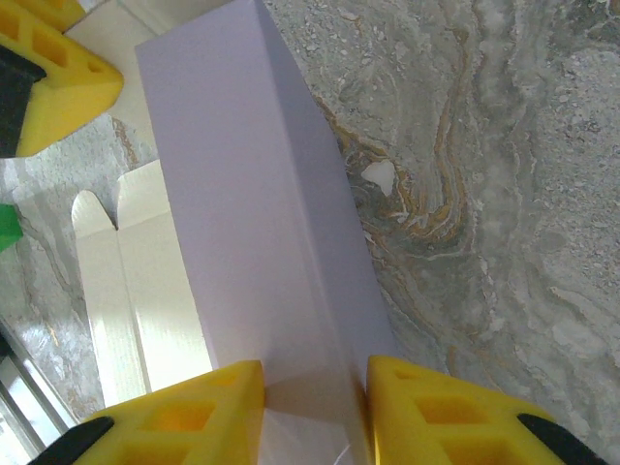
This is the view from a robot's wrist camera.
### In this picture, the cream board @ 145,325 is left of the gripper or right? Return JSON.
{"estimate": "left"}

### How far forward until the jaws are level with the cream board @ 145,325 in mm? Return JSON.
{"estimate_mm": 154}

